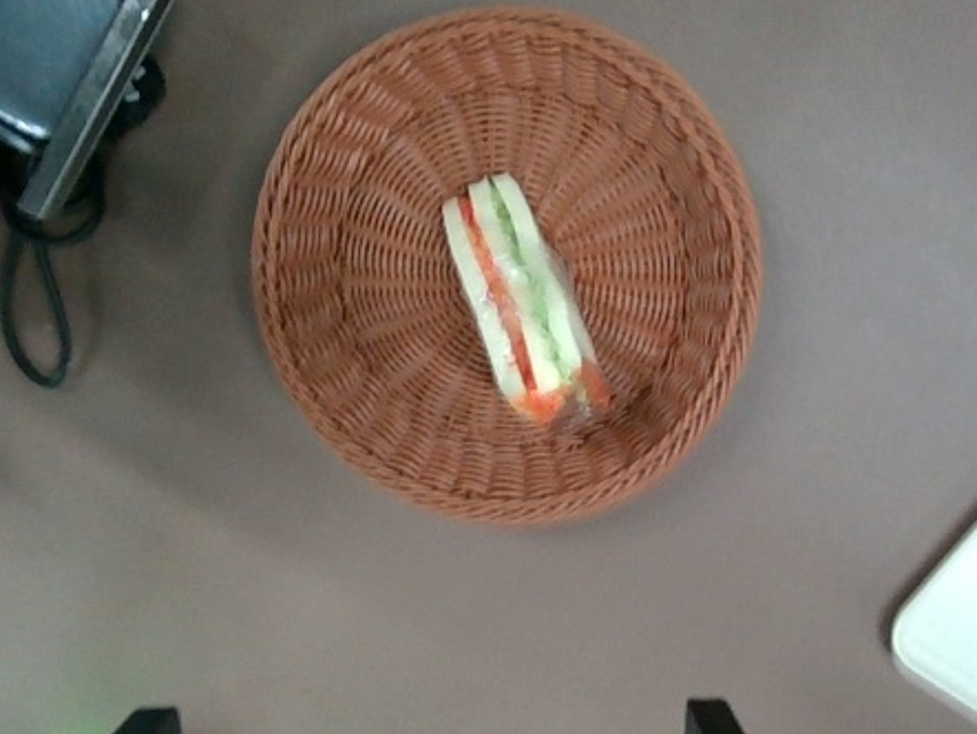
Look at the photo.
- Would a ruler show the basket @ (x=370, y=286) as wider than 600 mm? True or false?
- False.
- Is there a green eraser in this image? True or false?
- False.
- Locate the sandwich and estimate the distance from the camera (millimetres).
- (x=524, y=299), 455 mm
